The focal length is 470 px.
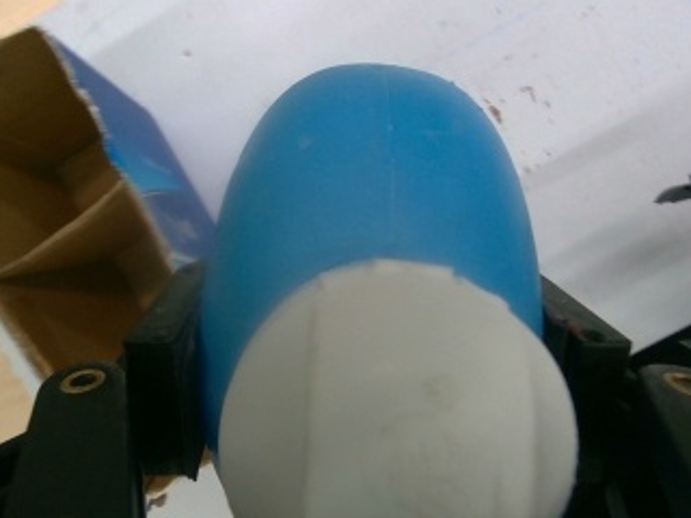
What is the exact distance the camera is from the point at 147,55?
36.5cm

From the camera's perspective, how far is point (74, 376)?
6.6 cm

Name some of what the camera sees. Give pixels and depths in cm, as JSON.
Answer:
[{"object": "box", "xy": [33, 216], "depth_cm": 28.3}]

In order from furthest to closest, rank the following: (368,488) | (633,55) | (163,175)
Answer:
(633,55) → (163,175) → (368,488)

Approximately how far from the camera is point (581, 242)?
398 mm

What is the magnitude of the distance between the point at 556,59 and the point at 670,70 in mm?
90

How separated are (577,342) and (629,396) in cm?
1.0

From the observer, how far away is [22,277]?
0.241 meters

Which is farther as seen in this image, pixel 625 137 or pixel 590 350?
pixel 625 137

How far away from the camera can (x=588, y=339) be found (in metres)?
0.075

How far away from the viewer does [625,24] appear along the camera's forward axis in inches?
15.15

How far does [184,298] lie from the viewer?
0.083m

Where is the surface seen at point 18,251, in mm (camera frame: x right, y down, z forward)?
(-185, -4, 250)

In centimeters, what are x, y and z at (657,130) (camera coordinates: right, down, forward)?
(24.7, -10.2, 39.3)

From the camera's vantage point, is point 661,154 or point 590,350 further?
point 661,154

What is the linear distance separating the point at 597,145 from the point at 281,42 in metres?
0.265

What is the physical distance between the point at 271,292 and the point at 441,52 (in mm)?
368

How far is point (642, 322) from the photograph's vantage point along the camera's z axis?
1.358 feet
